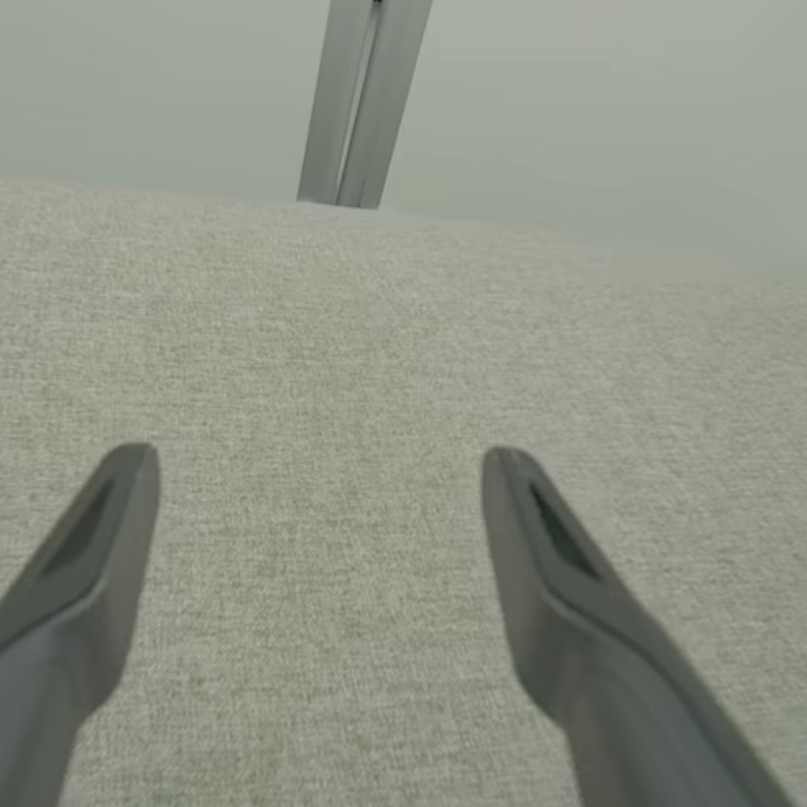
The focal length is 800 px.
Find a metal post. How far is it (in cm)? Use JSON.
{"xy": [380, 28], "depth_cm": 62.0}
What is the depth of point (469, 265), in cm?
35.2
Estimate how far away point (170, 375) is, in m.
0.24
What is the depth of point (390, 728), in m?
0.17
